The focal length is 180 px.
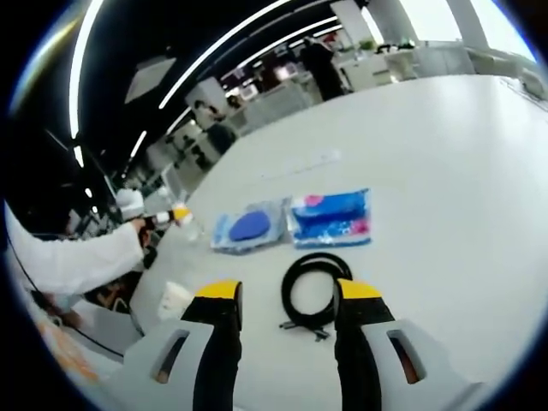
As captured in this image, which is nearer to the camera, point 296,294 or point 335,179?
point 296,294

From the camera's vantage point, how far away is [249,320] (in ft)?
0.76

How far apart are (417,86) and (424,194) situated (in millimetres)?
670

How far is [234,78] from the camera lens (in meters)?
2.97

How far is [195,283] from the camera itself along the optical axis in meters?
0.35

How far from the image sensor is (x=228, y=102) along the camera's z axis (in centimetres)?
240.9

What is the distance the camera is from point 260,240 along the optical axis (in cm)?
34.1

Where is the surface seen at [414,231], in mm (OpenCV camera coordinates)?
(181, 43, 201)

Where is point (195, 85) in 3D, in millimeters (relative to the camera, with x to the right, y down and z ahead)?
(-2163, -2837, 3403)

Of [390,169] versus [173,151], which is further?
[173,151]

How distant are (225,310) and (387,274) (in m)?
0.20

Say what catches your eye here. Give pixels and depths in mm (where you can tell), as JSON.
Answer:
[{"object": "coiled black cable", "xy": [316, 288]}, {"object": "blue printed packet", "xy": [332, 219], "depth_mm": 277}]

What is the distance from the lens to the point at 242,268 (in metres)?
0.32

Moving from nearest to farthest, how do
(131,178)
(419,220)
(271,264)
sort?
1. (419,220)
2. (271,264)
3. (131,178)

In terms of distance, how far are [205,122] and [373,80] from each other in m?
3.26

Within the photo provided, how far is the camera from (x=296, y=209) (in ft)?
1.02

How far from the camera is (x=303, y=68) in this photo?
260.9 cm

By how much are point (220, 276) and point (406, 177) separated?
0.41 m
